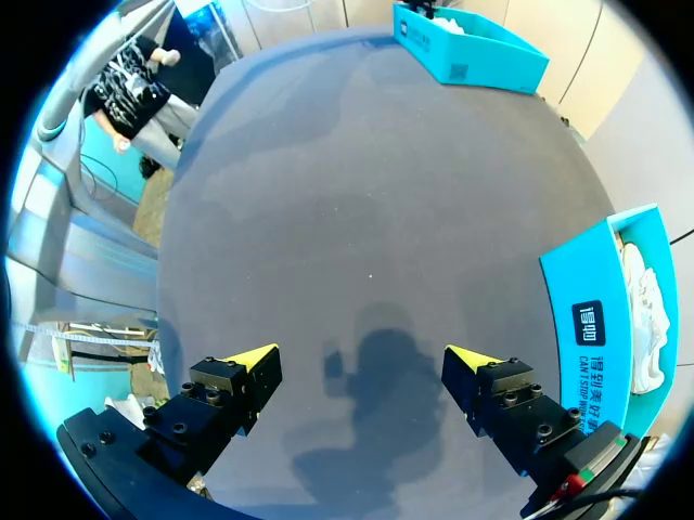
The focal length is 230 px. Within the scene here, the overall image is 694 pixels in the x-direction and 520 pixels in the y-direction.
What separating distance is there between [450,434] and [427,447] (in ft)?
0.110

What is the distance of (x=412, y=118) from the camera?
334mm

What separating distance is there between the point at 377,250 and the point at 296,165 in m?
0.193

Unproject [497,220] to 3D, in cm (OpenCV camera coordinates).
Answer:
(18.9, -6.5, 27.7)

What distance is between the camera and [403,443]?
21.8 cm

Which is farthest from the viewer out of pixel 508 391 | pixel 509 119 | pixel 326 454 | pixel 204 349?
pixel 509 119

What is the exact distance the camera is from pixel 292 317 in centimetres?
27.0

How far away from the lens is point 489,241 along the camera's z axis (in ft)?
0.889

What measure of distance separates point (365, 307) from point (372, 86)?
439mm

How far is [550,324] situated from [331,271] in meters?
0.316

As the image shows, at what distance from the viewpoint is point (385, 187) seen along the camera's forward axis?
30.2 centimetres

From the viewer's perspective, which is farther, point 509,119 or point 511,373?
point 509,119

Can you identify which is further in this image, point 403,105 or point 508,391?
point 403,105

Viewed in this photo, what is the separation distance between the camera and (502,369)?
71mm

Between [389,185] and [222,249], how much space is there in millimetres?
266

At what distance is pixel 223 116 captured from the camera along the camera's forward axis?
0.401 metres

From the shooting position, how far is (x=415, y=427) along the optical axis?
22.3 centimetres

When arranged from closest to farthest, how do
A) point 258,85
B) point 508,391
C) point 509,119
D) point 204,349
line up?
point 508,391
point 204,349
point 509,119
point 258,85

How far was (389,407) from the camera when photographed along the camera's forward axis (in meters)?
0.233

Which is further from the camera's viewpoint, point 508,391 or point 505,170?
point 505,170

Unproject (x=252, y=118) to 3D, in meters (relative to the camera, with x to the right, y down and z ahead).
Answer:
(-0.241, -0.323, 0.378)

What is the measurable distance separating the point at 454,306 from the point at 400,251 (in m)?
0.094

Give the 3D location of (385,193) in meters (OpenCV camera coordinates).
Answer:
(0.031, -0.100, 0.300)
